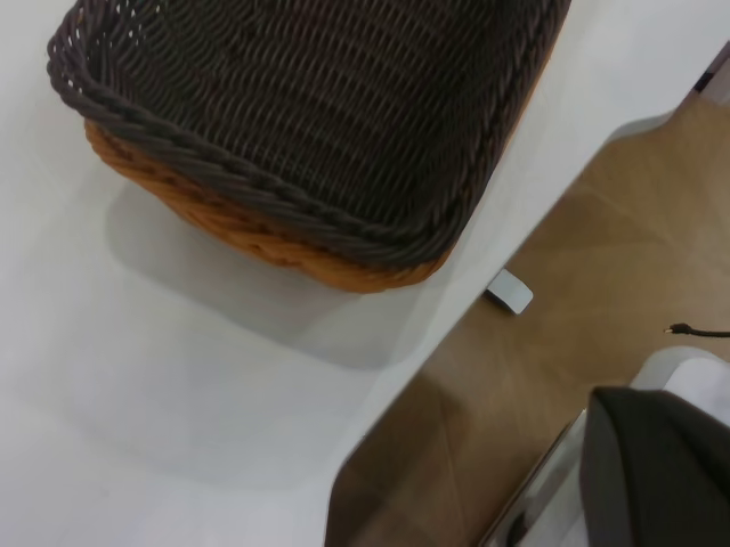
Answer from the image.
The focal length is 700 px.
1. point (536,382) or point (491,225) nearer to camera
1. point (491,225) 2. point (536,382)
1
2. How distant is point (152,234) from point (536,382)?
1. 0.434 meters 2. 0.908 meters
2
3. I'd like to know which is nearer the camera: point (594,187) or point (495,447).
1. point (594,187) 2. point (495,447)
2
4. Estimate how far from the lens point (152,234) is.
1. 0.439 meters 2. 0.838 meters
1
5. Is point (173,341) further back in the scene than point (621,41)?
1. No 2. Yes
1
